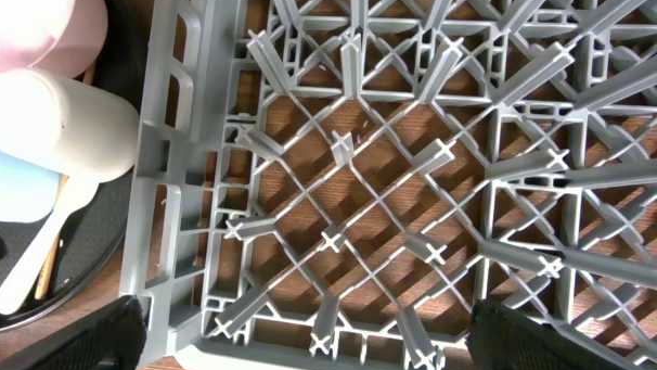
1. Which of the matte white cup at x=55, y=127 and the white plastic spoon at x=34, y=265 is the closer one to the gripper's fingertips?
The matte white cup.
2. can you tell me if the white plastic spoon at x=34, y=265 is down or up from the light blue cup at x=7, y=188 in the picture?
Down.
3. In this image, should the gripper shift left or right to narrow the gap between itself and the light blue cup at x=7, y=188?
Left.
